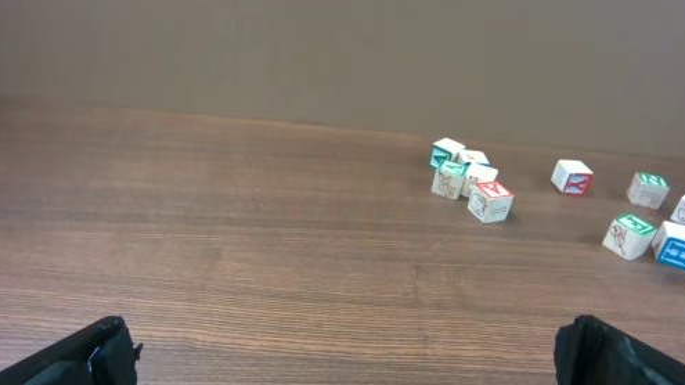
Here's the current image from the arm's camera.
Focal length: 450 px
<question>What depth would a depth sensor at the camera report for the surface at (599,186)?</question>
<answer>It's roughly 54.3cm from the lens.</answer>
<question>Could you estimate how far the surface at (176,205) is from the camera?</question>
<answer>It's 42.6cm away.</answer>
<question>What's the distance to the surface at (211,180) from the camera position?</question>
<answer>I'd say 47.0cm.</answer>
